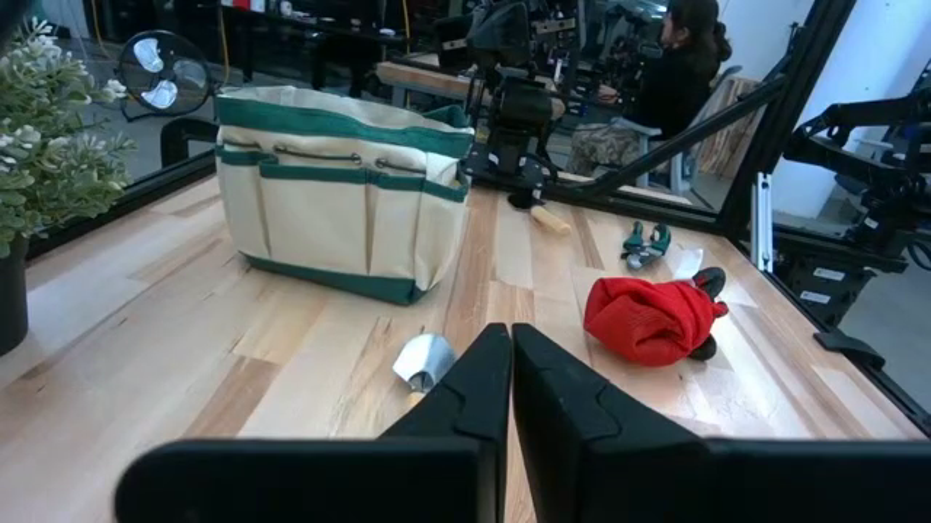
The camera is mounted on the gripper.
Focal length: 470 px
TCP move to the trowel at pixel (x=425, y=361) (L/R, U/D, F/B) (cm; use signs: + is right and down and forward) ... -4.1, 12.1, 19.2
Image vertical correction to aim the fingers at the bushy potted plant at pixel (x=63, y=166) ... up
gripper advance to level with the bushy potted plant at pixel (x=63, y=166) (cm) ... 13.9
required lateral move for the bushy potted plant at pixel (x=63, y=166) ... left
the red glove at pixel (x=648, y=318) left or right of hand ... right
